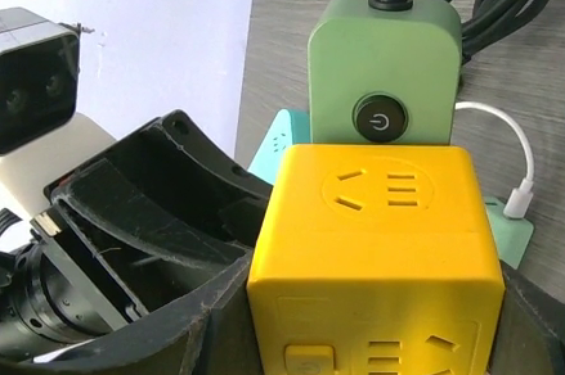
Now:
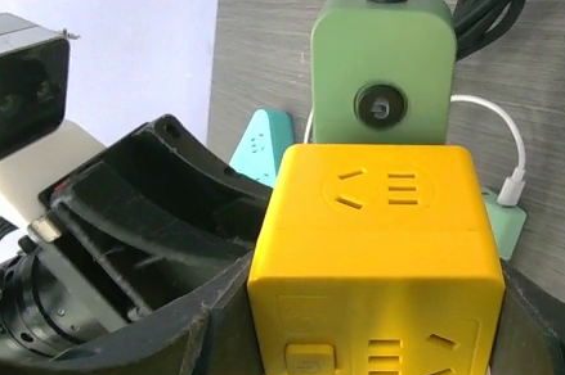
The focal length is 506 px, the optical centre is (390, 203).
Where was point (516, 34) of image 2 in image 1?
[532, 40]
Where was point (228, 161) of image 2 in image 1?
[254, 158]
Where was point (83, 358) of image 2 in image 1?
on the gripper
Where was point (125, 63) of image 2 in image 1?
[161, 60]
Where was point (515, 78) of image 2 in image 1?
[529, 86]
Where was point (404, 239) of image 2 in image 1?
moved
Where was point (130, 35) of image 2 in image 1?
[167, 33]
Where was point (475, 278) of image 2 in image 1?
moved
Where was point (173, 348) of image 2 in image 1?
on the gripper
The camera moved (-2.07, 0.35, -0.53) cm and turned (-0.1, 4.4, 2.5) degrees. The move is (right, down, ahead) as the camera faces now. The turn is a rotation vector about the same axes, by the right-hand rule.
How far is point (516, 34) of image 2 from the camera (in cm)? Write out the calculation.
In image 1: (532, 40)
Lens distortion: small
Without the rotation = (532, 40) rotated by (0.1, -4.4, -2.5) degrees = (484, 37)
Shift in x = 484 - 516 = -32 px
Pixels from centre = 484 - 390 = 94 px
Depth = (focal length × move right - pixels from centre × move ahead) / shift = (506 × (-2.07) - 94 × (-0.53)) / (-32) = (-1047.42 - (-49.82)) / (-32) = -997.6 / (-32) = 31.2 cm
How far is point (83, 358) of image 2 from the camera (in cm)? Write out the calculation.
In image 1: it moves with the camera, so can't triangulate
Depth ≈ 6.9 cm
